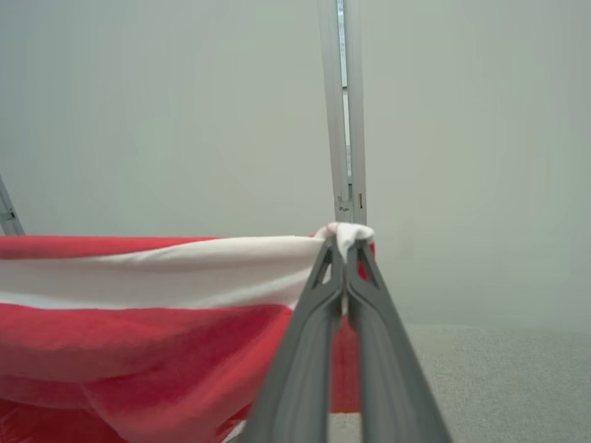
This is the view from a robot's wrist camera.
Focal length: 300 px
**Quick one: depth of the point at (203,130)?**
The camera is 70.7 cm from the point at (203,130).

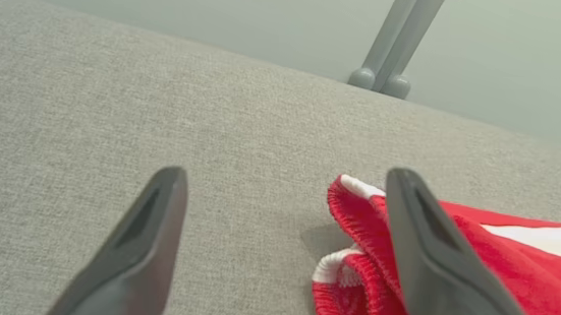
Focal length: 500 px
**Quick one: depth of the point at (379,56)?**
The camera is 72.3 cm from the point at (379,56).

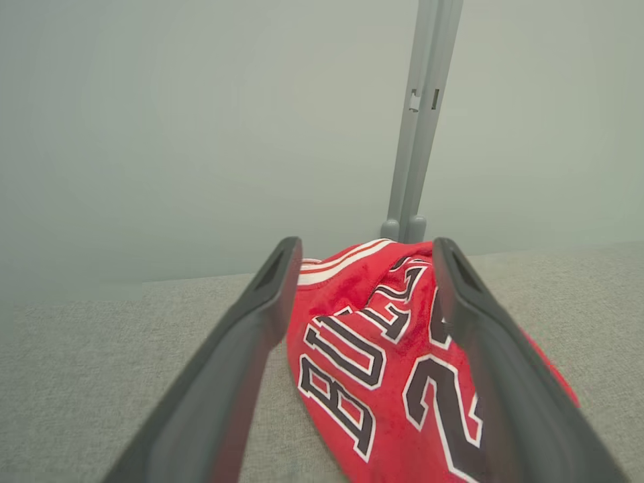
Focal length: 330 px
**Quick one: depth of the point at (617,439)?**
The camera is 19.3 cm from the point at (617,439).

